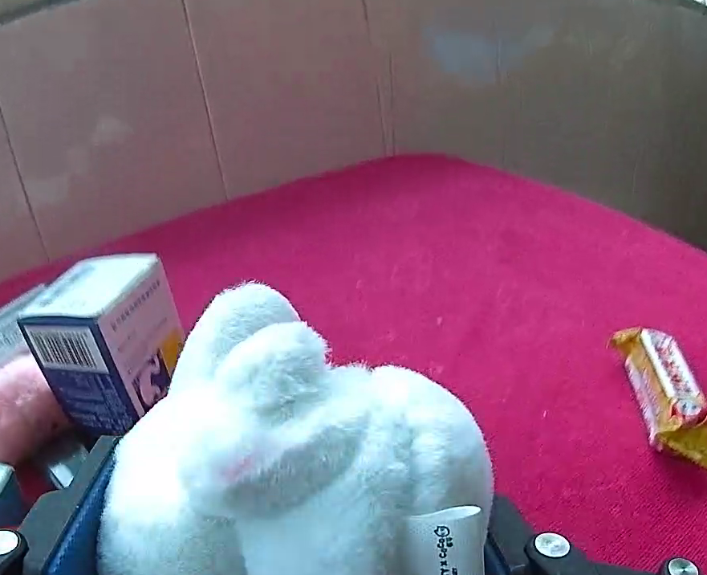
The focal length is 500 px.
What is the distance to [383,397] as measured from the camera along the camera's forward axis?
0.07 meters

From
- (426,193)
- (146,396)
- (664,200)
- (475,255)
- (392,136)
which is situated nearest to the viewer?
(146,396)

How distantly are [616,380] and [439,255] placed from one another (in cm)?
15.9

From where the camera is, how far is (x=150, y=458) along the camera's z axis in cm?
8.1

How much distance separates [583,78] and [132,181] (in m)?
0.68

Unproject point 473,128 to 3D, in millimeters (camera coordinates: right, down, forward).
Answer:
(163, -209, 619)

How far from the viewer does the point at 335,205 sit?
1.483 ft

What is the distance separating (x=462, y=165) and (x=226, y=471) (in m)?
0.49

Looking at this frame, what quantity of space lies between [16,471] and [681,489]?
0.29 meters

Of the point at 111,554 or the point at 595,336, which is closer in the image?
the point at 111,554

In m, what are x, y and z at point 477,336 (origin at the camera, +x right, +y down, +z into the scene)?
(0.067, 0.025, 0.260)

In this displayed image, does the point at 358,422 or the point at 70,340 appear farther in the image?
the point at 70,340

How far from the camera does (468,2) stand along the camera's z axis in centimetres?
54.7

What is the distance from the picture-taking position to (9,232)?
397mm

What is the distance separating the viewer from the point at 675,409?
16.4 cm

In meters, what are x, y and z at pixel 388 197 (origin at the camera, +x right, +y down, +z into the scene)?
(0.033, -0.083, 0.455)

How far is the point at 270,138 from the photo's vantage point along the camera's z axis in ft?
1.63

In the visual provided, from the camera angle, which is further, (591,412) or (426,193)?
(426,193)

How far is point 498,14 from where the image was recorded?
57.5 cm

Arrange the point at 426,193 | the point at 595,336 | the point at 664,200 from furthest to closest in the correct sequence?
the point at 664,200 → the point at 426,193 → the point at 595,336

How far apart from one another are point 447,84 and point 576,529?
0.54m

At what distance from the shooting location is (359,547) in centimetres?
6.3

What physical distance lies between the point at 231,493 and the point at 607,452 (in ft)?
0.57
